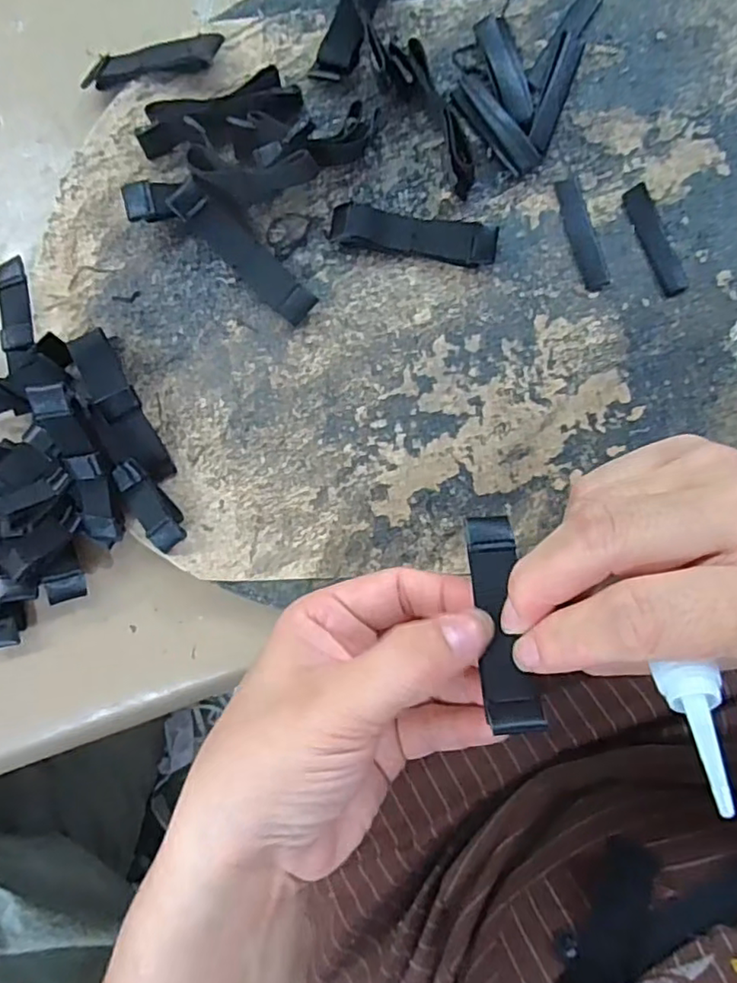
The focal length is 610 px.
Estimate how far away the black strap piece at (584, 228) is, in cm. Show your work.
Edge pixels: (561, 180), (599, 291)
Real span ≈ 4.9 cm
Apparent span = √((599 − 561)² + (291 − 180)²) = 117 px
Depth = focal length × real span ÷ apparent span = 610 × 4.9 ÷ 117 = 25.5 cm
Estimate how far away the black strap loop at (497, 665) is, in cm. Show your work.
Edge pixels: (480, 517), (518, 734)
Real span ≈ 6.9 cm
Apparent span = √((518 − 480)² + (734 − 517)²) = 220 px
Depth = focal length × real span ÷ apparent span = 610 × 6.9 ÷ 220 = 19.1 cm
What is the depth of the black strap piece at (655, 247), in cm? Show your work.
Edge pixels: (631, 188), (680, 294)
Real span ≈ 4.8 cm
Apparent span = √((680 − 631)² + (294 − 188)²) = 117 px
Depth = focal length × real span ÷ apparent span = 610 × 4.8 ÷ 117 = 25.0 cm
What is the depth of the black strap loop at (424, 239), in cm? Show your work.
Edge pixels: (331, 221), (496, 249)
Real span ≈ 7.0 cm
Apparent span = √((496 − 331)² + (249 − 221)²) = 167 px
Depth = focal length × real span ÷ apparent span = 610 × 7.0 ÷ 167 = 25.6 cm
